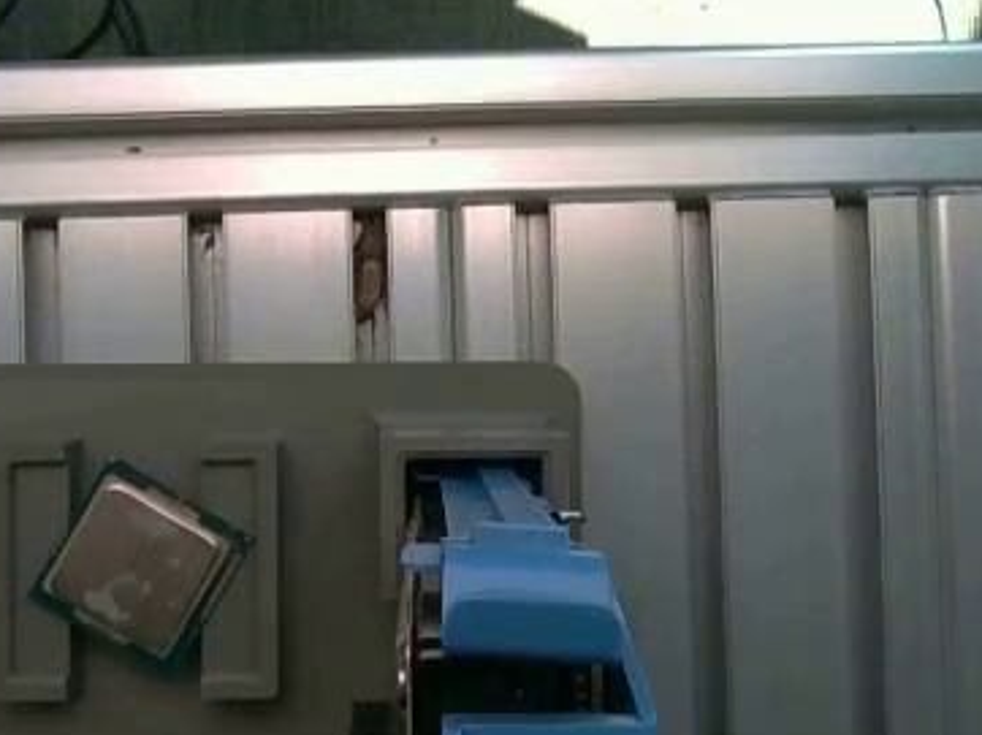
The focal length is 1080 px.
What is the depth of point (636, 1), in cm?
108.9
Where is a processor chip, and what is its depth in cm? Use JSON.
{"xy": [142, 565], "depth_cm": 23.9}
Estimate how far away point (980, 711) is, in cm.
26.5
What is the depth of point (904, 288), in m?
0.267
